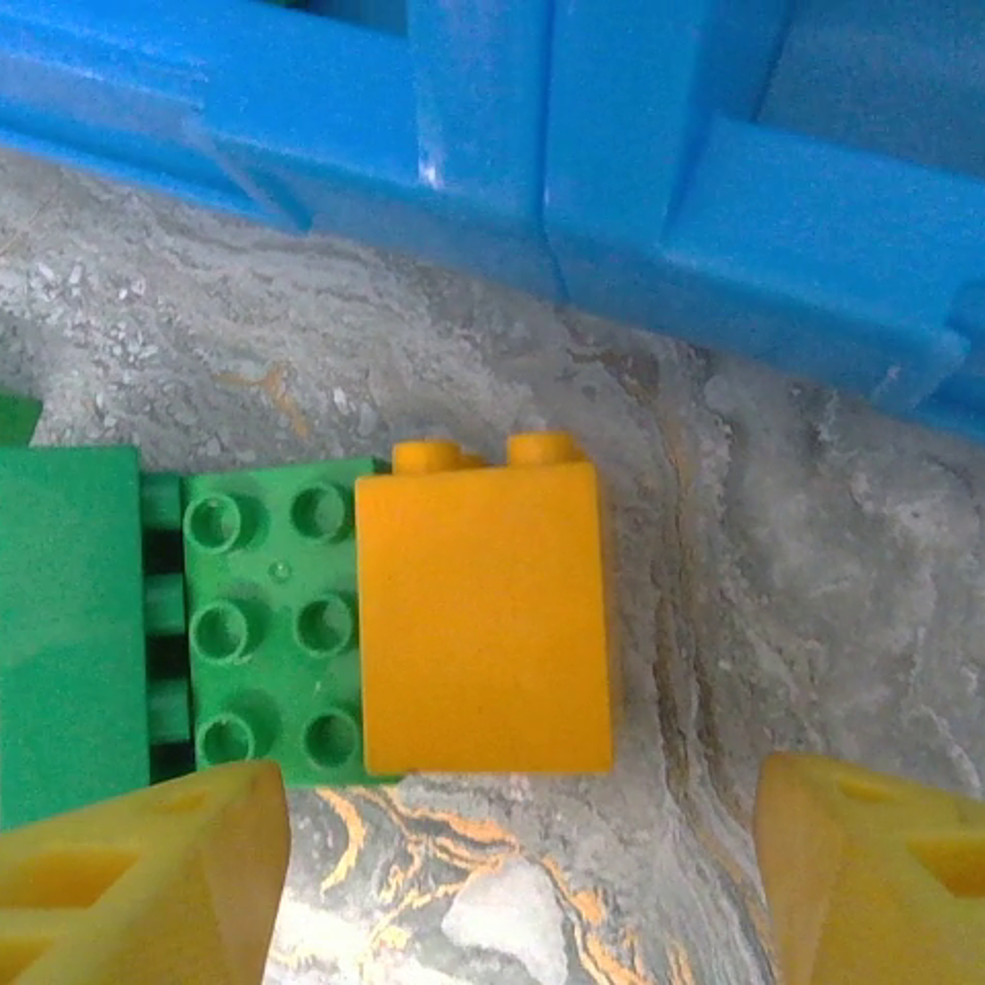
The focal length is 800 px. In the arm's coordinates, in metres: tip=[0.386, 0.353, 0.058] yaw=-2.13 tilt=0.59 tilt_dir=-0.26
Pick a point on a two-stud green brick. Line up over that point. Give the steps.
Two-stud green brick: pixel (107, 548)
Where the gripper would land: (530, 787)
Gap right in the image ≈ -0.060 m
Gap up in the image ≈ 0.031 m
Image right, in the arm's axes = (cos(yaw), sin(yaw)) = (cos(-2.13), sin(-2.13)) = (-0.531, -0.848)
Image up, in the arm's axes = (-sin(yaw), cos(yaw)) = (0.848, -0.531)
Move = gap right × image right + gap up × image up = -0.060 × (-0.531, -0.848) + 0.031 × (0.848, -0.531) = (0.058, 0.034) m
New position = tip + move = (0.386, 0.353) + (0.058, 0.034) = (0.444, 0.387) m
Distance to move = √(0.058² + 0.034²) = 0.067 m
Lined up before moving (within 0.02 m)? 0.067 ≥ 0.02, so no
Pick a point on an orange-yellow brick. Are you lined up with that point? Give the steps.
Orange-yellow brick: pixel (485, 655)
Where the gripper would land: (530, 787)
Gap right in the image ≈ -0.004 m
Gap up in the image ≈ 0.016 m
Image right, in the arm's axes = (cos(yaw), sin(yaw)) = (cos(-2.13), sin(-2.13)) = (-0.531, -0.848)
Image up, in the arm's axes = (-sin(yaw), cos(yaw)) = (0.848, -0.531)
Move = gap right × image right + gap up × image up = -0.004 × (-0.531, -0.848) + 0.016 × (0.848, -0.531) = (0.016, -0.005) m
New position = tip + move = (0.386, 0.353) + (0.016, -0.005) = (0.402, 0.348) m
Distance to move = √(0.016² + (-0.005)²) = 0.017 m
Lined up (within 0.02 m)? 0.017 < 0.02, so yes
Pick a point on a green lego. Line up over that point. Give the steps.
Green lego: pixel (267, 532)
Where the gripper would land: (530, 787)
Gap right in the image ≈ -0.040 m
Gap up in the image ≈ 0.034 m
Image right, in the arm's axes = (cos(yaw), sin(yaw)) = (cos(-2.13), sin(-2.13)) = (-0.531, -0.848)
Image up, in the arm's axes = (-sin(yaw), cos(yaw)) = (0.848, -0.531)
Move = gap right × image right + gap up × image up = -0.040 × (-0.531, -0.848) + 0.034 × (0.848, -0.531) = (0.050, 0.016) m
New position = tip + move = (0.386, 0.353) + (0.050, 0.016) = (0.436, 0.369) m
Distance to move = √(0.050² + 0.016²) = 0.052 m
Lined up before moving (within 0.02 m)? 0.052 ≥ 0.02, so no
